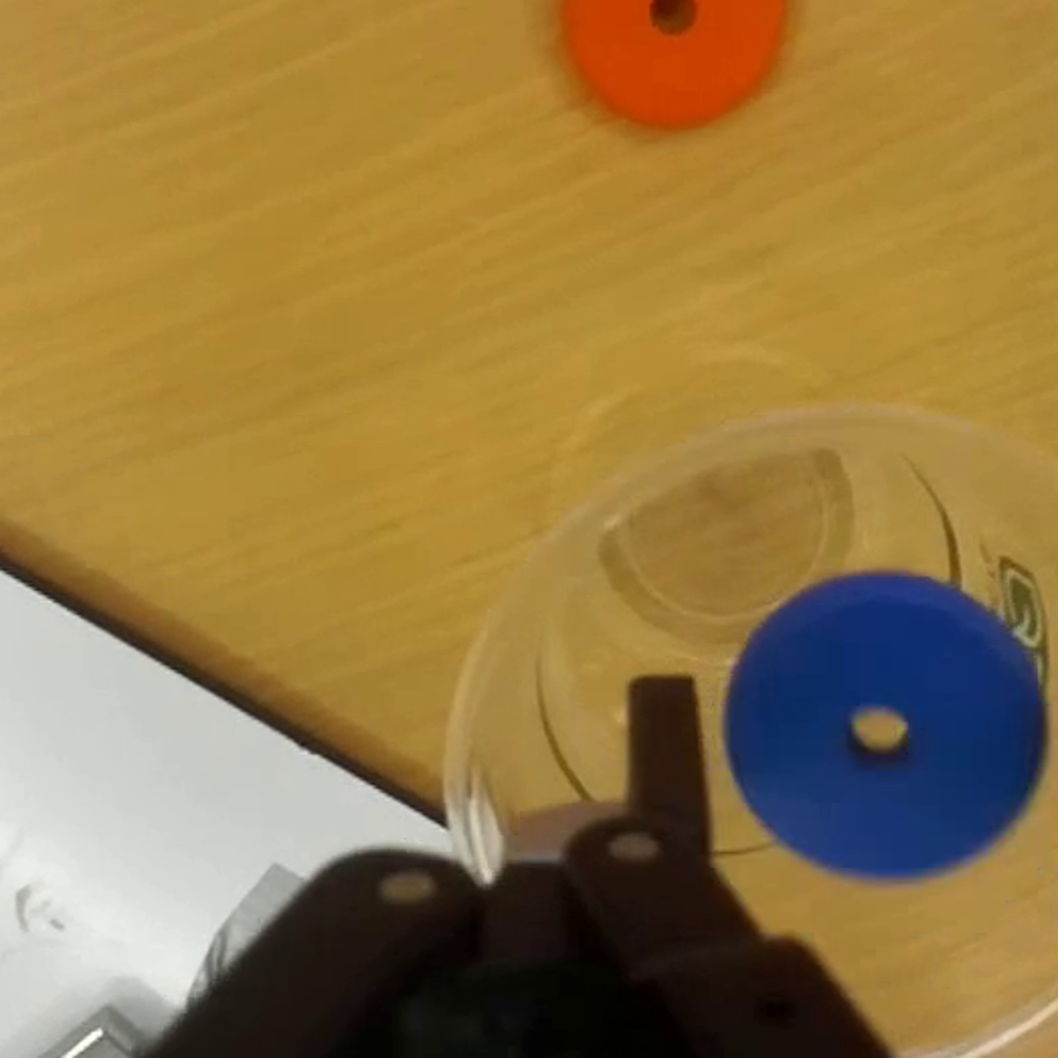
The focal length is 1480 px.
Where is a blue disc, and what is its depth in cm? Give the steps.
Position in the image: (885, 791)
Opposite edges: (725, 726), (1044, 726)
Size in pixels = 1044 - 725 = 319 px
Physical size: about 3.4 cm
Distance = focal length * physical size / size in pixels = 1480 * 3.4 / 319 = 15.8 cm
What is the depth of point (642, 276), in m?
0.269
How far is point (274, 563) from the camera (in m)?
0.284
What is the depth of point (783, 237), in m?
0.267
